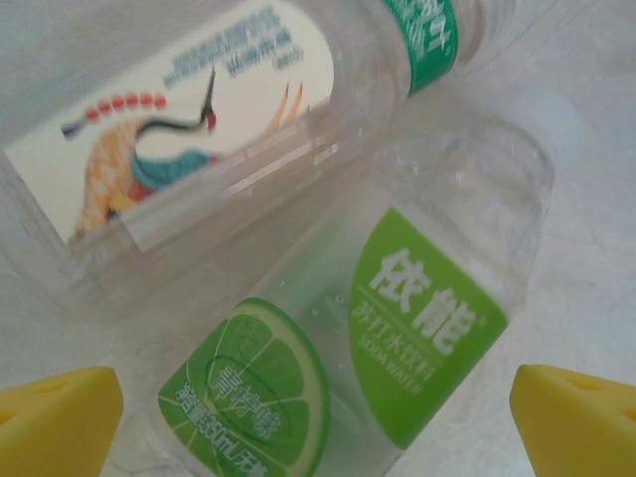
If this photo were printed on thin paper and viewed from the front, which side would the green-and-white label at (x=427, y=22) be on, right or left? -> right
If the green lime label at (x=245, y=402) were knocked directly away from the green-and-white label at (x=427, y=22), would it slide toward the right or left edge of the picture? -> left
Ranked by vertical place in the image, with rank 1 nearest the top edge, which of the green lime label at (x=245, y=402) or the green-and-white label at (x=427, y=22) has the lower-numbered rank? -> the green-and-white label
